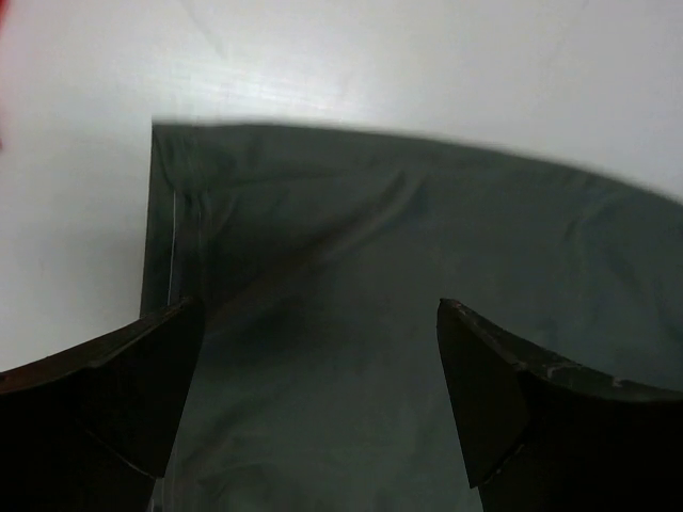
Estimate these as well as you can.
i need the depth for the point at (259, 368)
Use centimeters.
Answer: 26.8 cm
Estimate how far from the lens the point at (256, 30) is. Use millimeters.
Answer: 224 mm
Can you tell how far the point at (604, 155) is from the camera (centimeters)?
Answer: 29.1 cm
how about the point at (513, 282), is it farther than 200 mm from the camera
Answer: yes
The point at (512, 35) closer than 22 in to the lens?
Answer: yes
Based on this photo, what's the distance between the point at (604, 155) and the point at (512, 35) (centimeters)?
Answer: 10.8 cm
